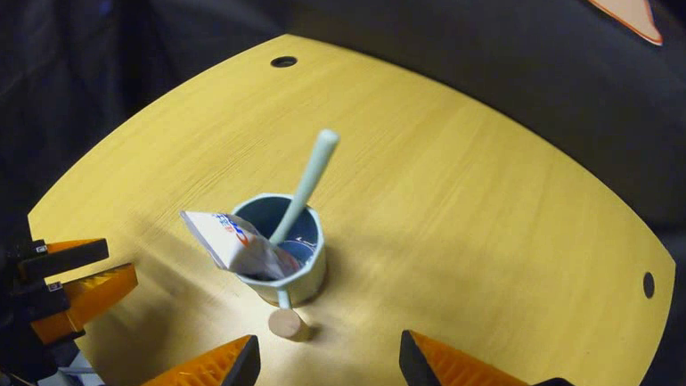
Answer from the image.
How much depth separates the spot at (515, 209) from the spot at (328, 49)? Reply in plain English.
Looks like 24.7 centimeters.
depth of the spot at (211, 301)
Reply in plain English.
Approximately 27.6 centimeters.
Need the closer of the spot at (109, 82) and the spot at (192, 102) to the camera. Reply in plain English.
Closer: the spot at (192, 102)
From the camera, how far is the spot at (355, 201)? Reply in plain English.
35.4 centimeters.
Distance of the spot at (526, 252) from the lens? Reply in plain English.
Close to 31.2 centimeters.
